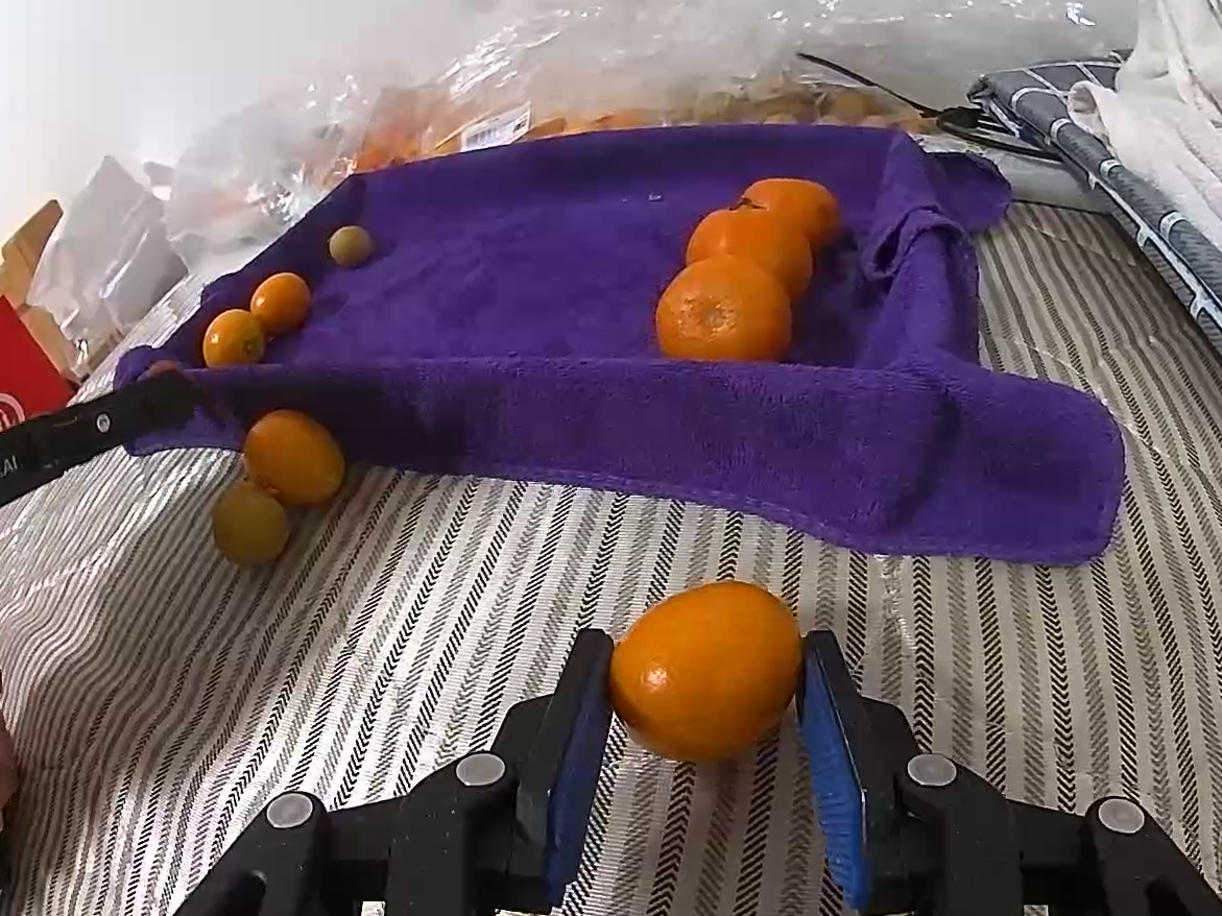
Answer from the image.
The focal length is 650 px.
| the orange citrus fruit measured width | 0.032 meters. |
| depth to the orange citrus fruit | 0.100 meters. |
